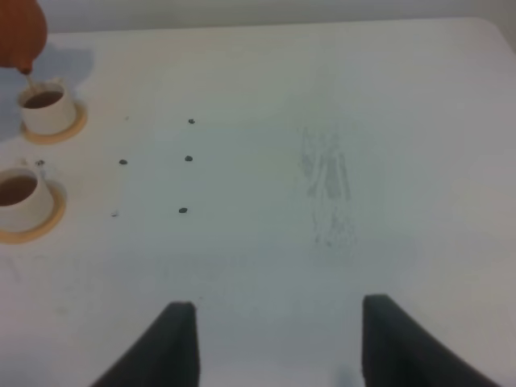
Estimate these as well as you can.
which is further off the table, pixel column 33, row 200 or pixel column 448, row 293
pixel column 33, row 200
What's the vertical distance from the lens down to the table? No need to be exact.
around 33 cm
